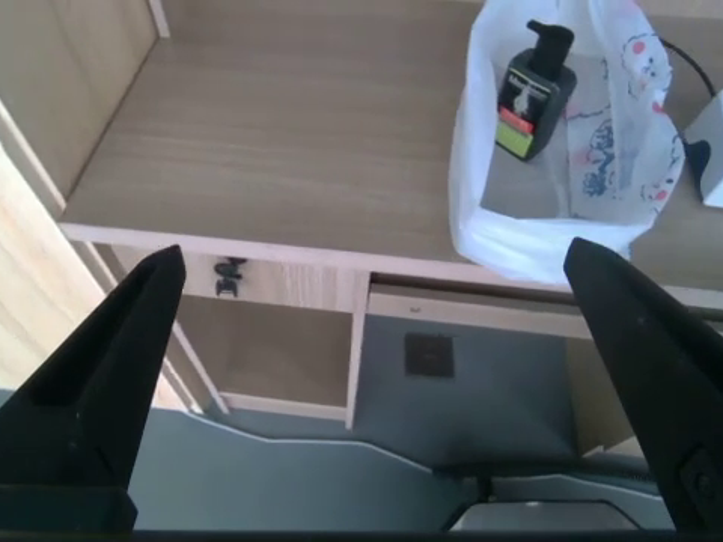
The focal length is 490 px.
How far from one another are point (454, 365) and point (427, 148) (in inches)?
28.79

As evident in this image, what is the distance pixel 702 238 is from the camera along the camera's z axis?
20.27 inches

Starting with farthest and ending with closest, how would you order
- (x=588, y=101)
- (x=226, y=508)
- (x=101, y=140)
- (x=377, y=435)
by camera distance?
(x=377, y=435)
(x=226, y=508)
(x=588, y=101)
(x=101, y=140)

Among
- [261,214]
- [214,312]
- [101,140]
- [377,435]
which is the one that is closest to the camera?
[261,214]

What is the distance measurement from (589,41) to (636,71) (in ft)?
0.278

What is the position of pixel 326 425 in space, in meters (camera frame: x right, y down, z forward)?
(-0.080, 0.343, 1.080)

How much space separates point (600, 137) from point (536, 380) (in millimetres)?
750

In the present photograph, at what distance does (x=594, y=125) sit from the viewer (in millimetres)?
564

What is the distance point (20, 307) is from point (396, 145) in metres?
0.564

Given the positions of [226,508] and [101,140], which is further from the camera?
[226,508]

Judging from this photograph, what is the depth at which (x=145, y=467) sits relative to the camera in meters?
1.011

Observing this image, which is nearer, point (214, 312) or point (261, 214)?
point (261, 214)

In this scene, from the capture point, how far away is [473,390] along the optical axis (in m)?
1.145

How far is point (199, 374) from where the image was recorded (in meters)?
0.932

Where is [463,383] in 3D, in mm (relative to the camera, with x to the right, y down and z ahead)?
(233, 261, 1153)

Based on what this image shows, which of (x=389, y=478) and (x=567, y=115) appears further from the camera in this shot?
(x=389, y=478)

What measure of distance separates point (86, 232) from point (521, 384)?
3.254 ft

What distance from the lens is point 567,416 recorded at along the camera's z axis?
112.5 centimetres

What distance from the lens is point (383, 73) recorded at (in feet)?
2.071

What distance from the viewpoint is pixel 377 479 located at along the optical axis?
102.5cm

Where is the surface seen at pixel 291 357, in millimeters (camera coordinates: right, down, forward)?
(-148, 181, 1015)

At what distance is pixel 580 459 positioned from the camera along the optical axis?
1059mm

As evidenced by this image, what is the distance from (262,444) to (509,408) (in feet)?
1.829
